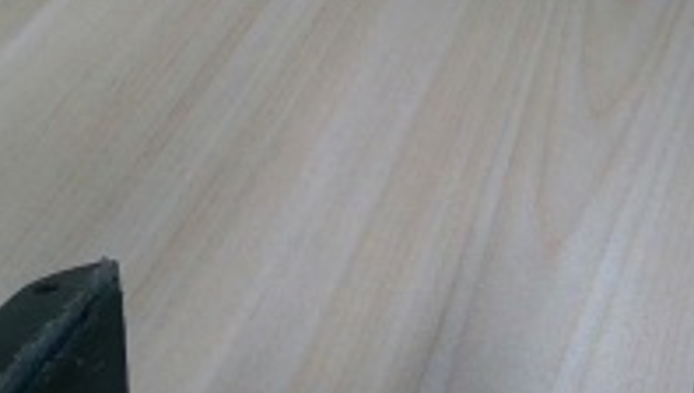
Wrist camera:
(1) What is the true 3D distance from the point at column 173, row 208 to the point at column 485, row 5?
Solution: Around 3.7 in, point to point.
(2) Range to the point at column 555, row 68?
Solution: I'd say 7.3 in.
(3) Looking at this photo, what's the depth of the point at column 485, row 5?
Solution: I'd say 7.5 in.
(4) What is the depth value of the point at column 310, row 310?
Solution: 5.6 in.
